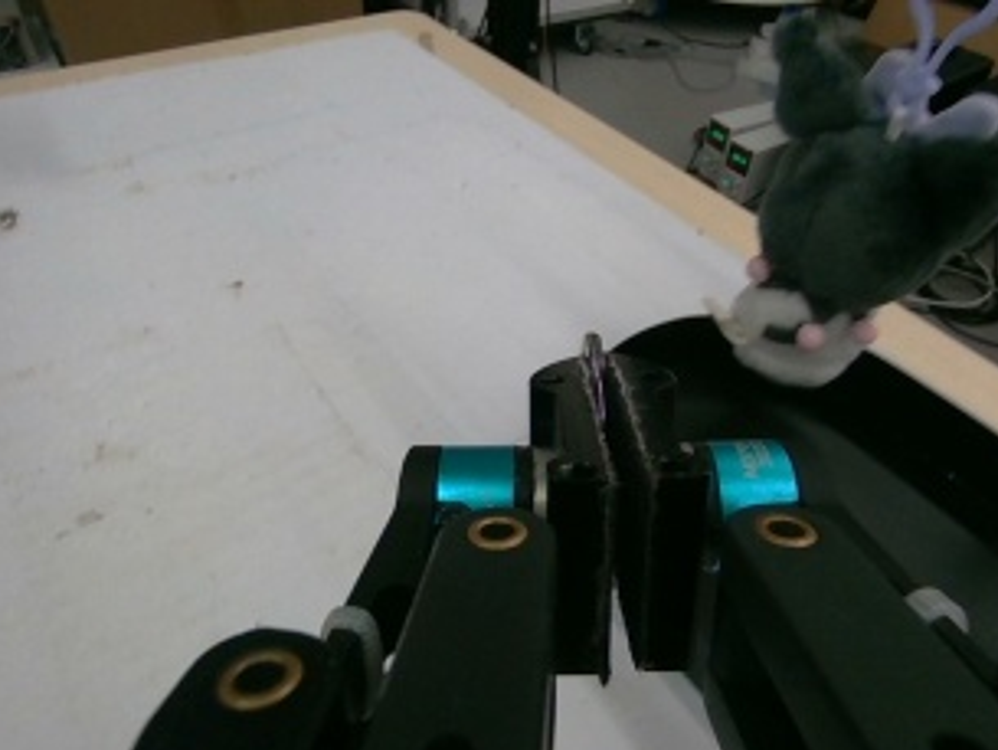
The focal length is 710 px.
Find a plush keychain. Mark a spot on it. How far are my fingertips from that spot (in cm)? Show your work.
Where the fingertips would meet: pixel (580, 433), depth ~ 11.2 cm
Plush keychain: pixel (901, 178), depth ~ 22.2 cm
Forward = object depth - fingertip depth = 22.2 - 11.2 = 11.0 cm
Right of the fingertips ~ 10.9 cm
Down from the fingertips ~ -7.3 cm
Distance = sqrt(forward**2 + right**2 + down**2) = sqrt(11.0**2 + 10.9**2 + (-7.3)**2) = 17.1 cm
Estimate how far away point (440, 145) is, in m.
0.484
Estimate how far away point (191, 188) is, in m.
0.431
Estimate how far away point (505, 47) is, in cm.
141.1
